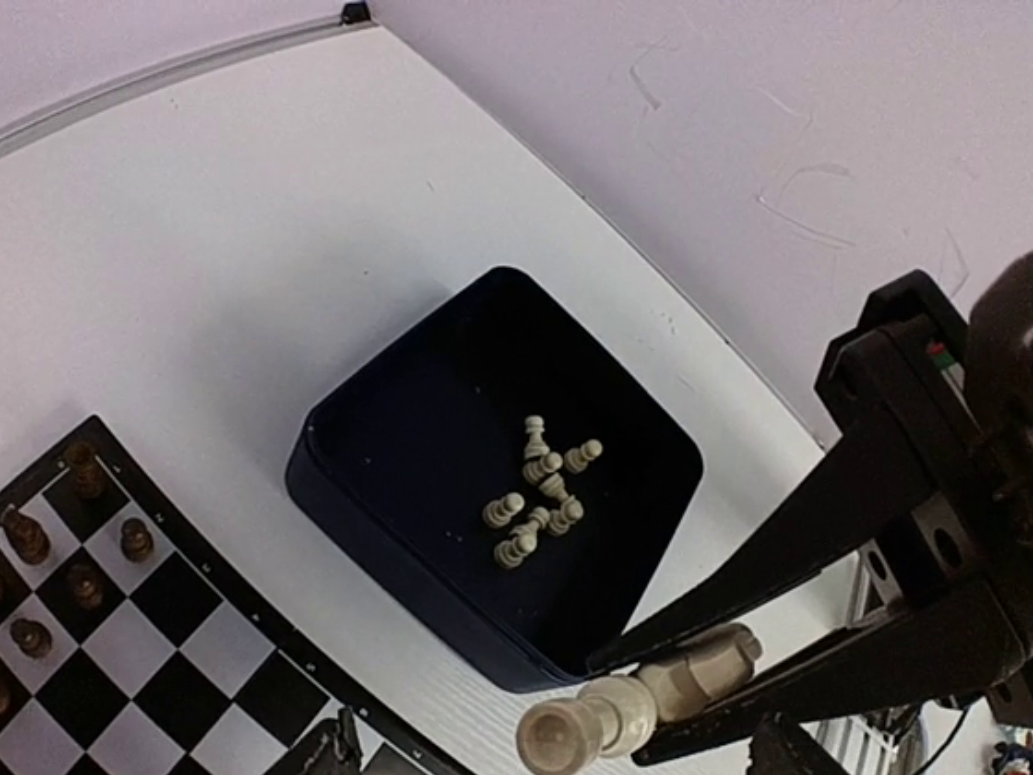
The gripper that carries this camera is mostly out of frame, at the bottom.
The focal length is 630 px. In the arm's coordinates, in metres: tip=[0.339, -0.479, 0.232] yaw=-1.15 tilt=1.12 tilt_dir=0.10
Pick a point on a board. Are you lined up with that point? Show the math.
Board: pixel (165, 696)
Going straight down, the gripper lands at: (519, 760)
Offset right in the picture ≈ -0.067 m
Offset up in the picture ≈ 0.018 m
Picture right, in the arm's axes = (cos(yaw), sin(yaw)) = (cos(-1.15), sin(-1.15)) = (0.408, -0.913)
Picture up, in the arm's axes = (-sin(yaw), cos(yaw)) = (0.913, 0.408)
Move = offset right × picture right + offset up × picture up = -0.067 × (0.408, -0.913) + 0.018 × (0.913, 0.408) = (-0.011, 0.069) m
Target = tip + move = (0.339, -0.479) + (-0.011, 0.069) = (0.328, -0.410) m
Distance to move = √((-0.011)² + 0.069²) = 0.070 m
Lined up (within 0.02 m)? 0.070 ≥ 0.02, so no
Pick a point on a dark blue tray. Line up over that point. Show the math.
Dark blue tray: pixel (399, 462)
Going straight down, the gripper lands at: (519, 760)
Offset right in the picture ≈ 0.028 m, after correcting for the viewing angle (in raw pixels, the point is left of the landing spot)
Offset up in the picture ≈ 0.167 m
Picture right, in the arm's axes = (cos(yaw), sin(yaw)) = (cos(-1.15), sin(-1.15)) = (0.408, -0.913)
Picture up, in the arm's axes = (-sin(yaw), cos(yaw)) = (0.913, 0.408)
Move = offset right × picture right + offset up × picture up = 0.028 × (0.408, -0.913) + 0.167 × (0.913, 0.408) = (0.164, 0.043) m
Target = tip + move = (0.339, -0.479) + (0.164, 0.043) = (0.503, -0.436) m
Distance to move = √(0.164² + 0.043²) = 0.170 m
Lined up already (within 0.02 m)? 0.170 ≥ 0.02, so no
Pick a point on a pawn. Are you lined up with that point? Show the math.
Pawn: pixel (580, 456)
Going straight down, the gripper lands at: (519, 760)
Offset right in the picture ≈ 0.137 m
Offset up in the picture ≈ 0.198 m
Picture right, in the arm's axes = (cos(yaw), sin(yaw)) = (cos(-1.15), sin(-1.15)) = (0.408, -0.913)
Picture up, in the arm's axes = (-sin(yaw), cos(yaw)) = (0.913, 0.408)
Move = offset right × picture right + offset up × picture up = 0.137 × (0.408, -0.913) + 0.198 × (0.913, 0.408) = (0.237, -0.044) m
Target = tip + move = (0.339, -0.479) + (0.237, -0.044) = (0.576, -0.523) m
Distance to move = √(0.237² + (-0.044)²) = 0.241 m
Lined up (within 0.02 m)? 0.241 ≥ 0.02, so no
